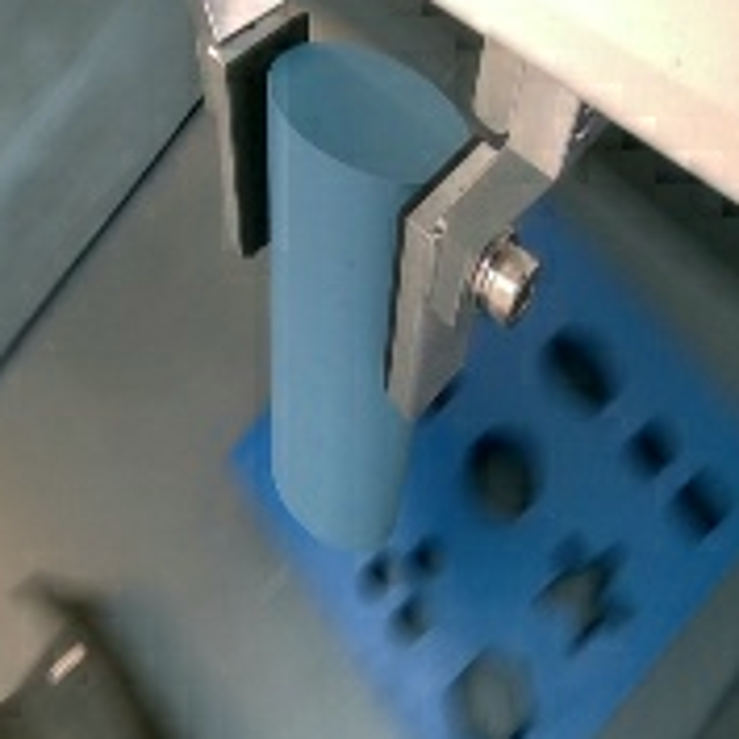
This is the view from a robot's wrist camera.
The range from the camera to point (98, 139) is 51.0 centimetres.
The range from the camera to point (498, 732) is 36.9 centimetres.
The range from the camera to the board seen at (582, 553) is 36.9 centimetres.
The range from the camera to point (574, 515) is 37.4 centimetres.
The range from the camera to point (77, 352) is 49.9 centimetres.
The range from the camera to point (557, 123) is 9.7 centimetres.
